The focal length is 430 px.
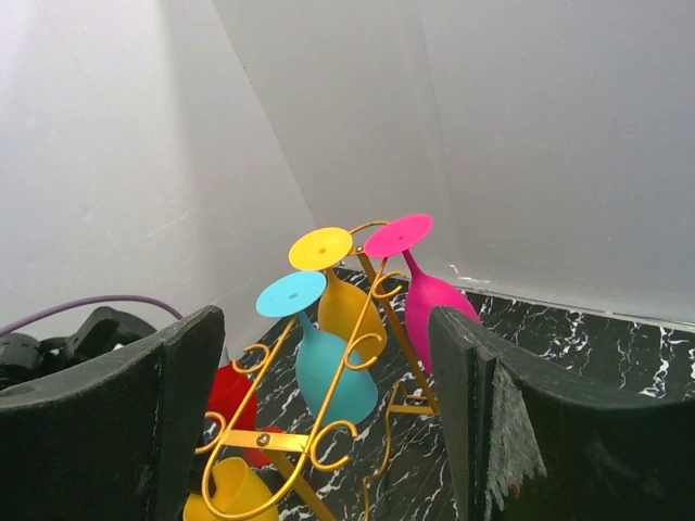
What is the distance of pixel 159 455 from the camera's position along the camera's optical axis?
9.5 cm

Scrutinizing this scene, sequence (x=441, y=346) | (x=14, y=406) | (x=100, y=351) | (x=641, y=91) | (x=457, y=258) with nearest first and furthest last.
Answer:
(x=14, y=406), (x=441, y=346), (x=100, y=351), (x=641, y=91), (x=457, y=258)

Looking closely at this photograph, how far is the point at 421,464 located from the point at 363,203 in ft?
1.796

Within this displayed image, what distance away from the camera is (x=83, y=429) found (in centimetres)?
6.6

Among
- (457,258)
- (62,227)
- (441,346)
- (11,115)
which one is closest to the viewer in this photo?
(441,346)

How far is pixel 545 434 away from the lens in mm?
67

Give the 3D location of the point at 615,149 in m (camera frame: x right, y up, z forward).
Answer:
(0.357, 0.154, 0.566)

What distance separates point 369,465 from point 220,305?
1.577ft

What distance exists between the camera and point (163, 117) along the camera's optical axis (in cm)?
79.2

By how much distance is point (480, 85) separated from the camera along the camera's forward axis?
632 mm

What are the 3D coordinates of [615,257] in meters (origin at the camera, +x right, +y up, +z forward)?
(0.411, 0.010, 0.652)

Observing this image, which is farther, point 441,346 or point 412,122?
point 412,122

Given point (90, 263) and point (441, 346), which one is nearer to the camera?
point (441, 346)

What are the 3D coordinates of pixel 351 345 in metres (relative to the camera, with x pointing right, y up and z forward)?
(0.002, -0.064, 0.337)

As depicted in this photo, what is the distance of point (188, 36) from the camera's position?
0.806m

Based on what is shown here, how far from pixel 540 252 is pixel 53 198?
81.6cm

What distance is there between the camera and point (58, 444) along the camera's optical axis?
0.198ft

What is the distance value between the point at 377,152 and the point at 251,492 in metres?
0.614

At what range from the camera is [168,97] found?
2.609ft

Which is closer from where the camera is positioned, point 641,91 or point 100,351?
point 100,351

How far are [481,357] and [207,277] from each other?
0.868 m

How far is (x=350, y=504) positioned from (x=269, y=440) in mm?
361

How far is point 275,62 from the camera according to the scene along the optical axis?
33.24 inches
